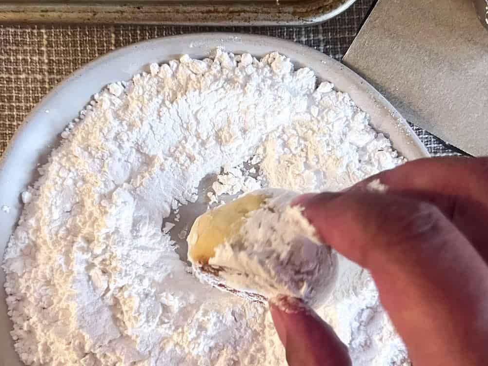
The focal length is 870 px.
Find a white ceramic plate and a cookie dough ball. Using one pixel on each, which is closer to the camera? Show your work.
White ceramic plate: at (23, 173), depth ~ 35.4 cm
Cookie dough ball: at (262, 250), depth ~ 30.4 cm
Depths: 30.4 < 35.4
Closer to the camera: cookie dough ball
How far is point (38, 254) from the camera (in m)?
0.353
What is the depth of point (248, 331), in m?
0.357
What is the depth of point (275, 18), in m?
0.356
